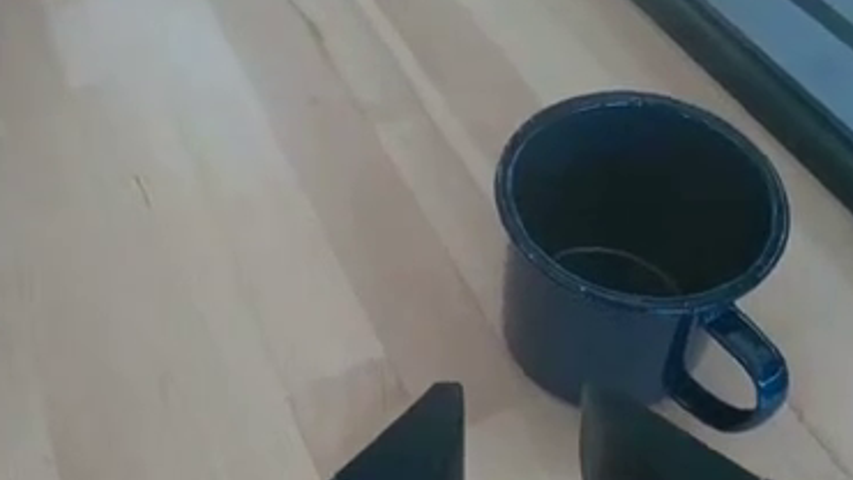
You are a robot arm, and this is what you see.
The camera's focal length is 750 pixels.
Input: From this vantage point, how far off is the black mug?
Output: About 32 centimeters
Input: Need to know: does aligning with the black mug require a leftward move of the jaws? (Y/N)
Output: N
